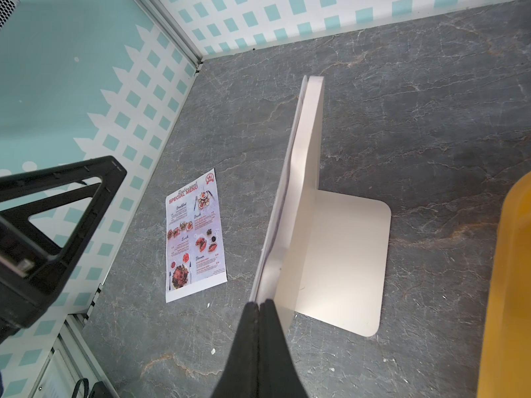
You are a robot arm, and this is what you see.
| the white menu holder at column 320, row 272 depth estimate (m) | 0.295 |
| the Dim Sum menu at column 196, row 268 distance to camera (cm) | 40.0 |
